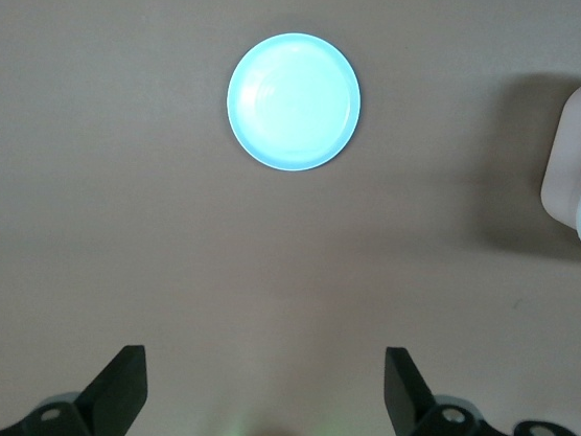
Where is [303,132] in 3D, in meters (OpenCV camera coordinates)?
(0.019, -0.123, 0.580)

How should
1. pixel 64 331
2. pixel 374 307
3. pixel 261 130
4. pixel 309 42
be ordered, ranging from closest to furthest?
pixel 309 42 < pixel 261 130 < pixel 374 307 < pixel 64 331

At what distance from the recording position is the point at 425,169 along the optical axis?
0.588 metres

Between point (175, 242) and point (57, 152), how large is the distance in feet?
0.737

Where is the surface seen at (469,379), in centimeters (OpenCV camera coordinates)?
(29.4, 26.4, 66.0)

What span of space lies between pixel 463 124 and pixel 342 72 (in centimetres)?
18.7

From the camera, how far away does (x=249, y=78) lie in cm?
56.4

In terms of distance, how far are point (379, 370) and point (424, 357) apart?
7.6 centimetres

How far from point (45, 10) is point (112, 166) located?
0.235m

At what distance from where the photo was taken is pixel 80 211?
2.092ft

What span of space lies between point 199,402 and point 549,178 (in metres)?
0.656

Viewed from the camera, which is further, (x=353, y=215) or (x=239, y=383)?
(x=239, y=383)

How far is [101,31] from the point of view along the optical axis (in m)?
0.573

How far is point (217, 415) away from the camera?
708 millimetres

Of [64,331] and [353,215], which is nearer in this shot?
[353,215]

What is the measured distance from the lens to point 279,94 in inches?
22.39

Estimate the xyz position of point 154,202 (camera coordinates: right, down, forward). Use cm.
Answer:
(-21.1, -2.4, 62.6)

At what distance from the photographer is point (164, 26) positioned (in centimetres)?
56.6

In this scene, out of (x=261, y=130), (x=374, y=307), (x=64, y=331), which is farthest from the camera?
(x=64, y=331)

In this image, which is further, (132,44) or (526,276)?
(526,276)

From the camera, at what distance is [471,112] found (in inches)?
22.25

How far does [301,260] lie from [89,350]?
404mm

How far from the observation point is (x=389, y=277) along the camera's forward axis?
629 mm
